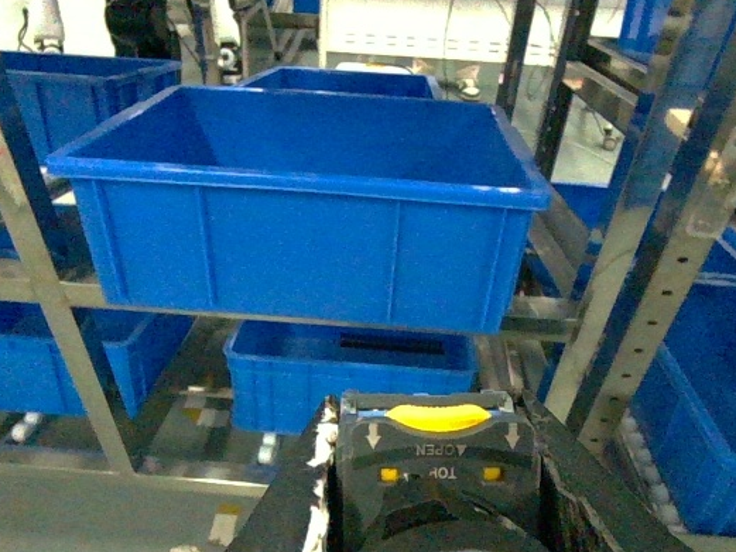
Measured from the camera, the bin @ (300, 223) is 55.0 cm away.
From the lens, the point at (266, 451) is about 100.0 cm away.
Seen from the camera, the point at (72, 468) lies at a depth of 96.6 cm.
The distance from the camera to the point at (718, 72) comes out to 55.2 cm.
